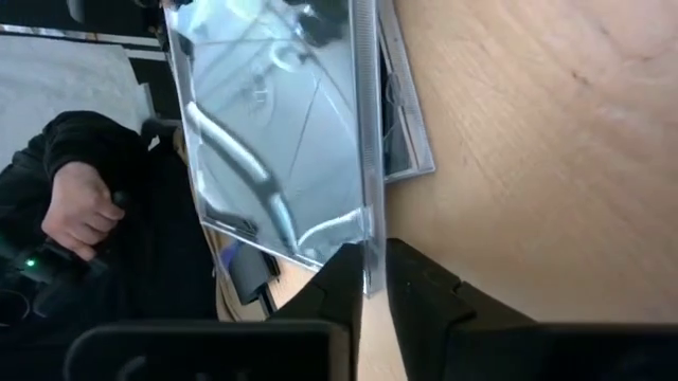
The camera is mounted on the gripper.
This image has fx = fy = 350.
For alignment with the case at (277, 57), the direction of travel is left.
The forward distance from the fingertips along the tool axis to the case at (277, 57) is 5.0 cm.
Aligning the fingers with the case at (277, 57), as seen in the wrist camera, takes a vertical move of 5.8 cm up.
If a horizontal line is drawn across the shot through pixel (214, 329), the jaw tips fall above it.
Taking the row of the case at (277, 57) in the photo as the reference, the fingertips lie below it.
